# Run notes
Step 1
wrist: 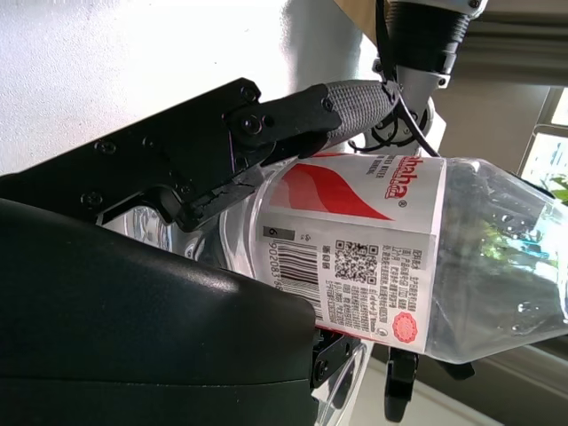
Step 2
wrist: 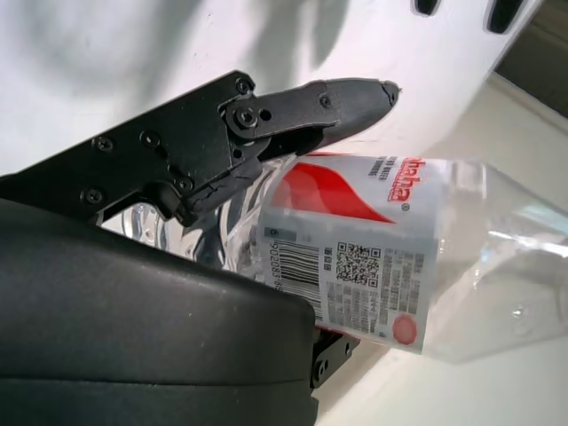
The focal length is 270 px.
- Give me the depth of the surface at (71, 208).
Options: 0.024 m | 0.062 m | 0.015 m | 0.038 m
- 0.062 m
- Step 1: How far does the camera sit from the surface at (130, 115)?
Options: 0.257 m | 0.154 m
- 0.154 m
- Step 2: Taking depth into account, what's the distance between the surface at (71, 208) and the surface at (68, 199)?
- 0.002 m
